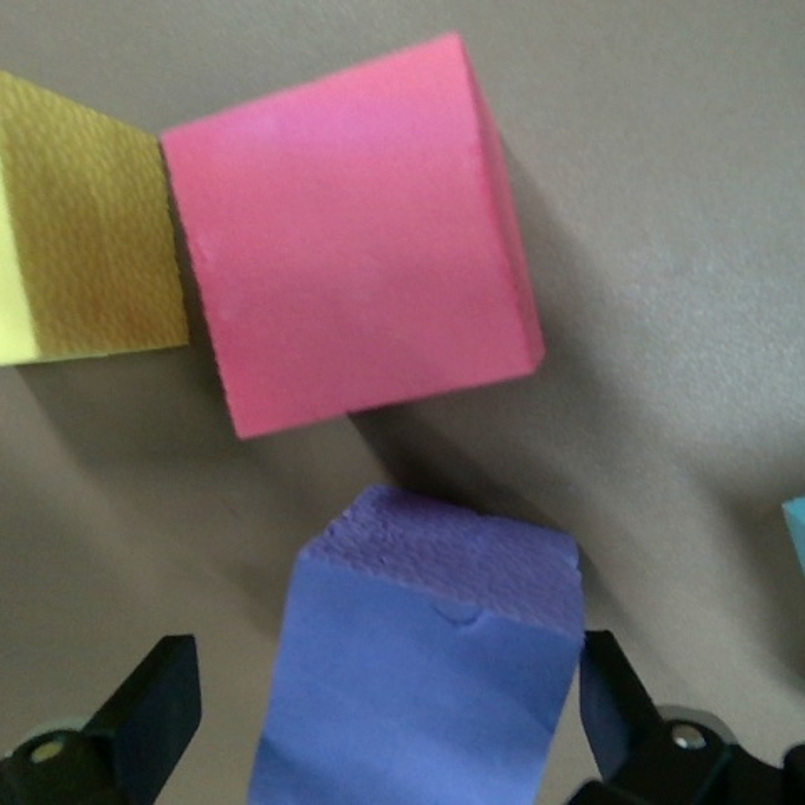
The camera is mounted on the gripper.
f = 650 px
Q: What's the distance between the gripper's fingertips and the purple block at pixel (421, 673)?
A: It measures 4.6 centimeters.
